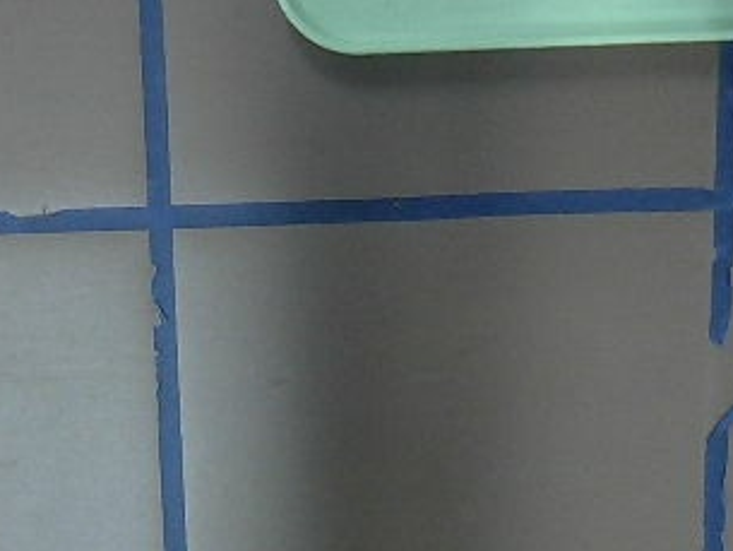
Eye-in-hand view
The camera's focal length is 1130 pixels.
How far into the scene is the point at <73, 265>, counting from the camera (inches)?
approx. 18.9 in

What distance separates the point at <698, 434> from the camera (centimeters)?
approx. 50.5 cm

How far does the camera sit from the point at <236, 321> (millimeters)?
approx. 487 mm

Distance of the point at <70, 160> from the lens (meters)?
approx. 0.476 m

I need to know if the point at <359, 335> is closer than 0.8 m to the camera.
yes

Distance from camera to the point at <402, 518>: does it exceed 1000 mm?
no

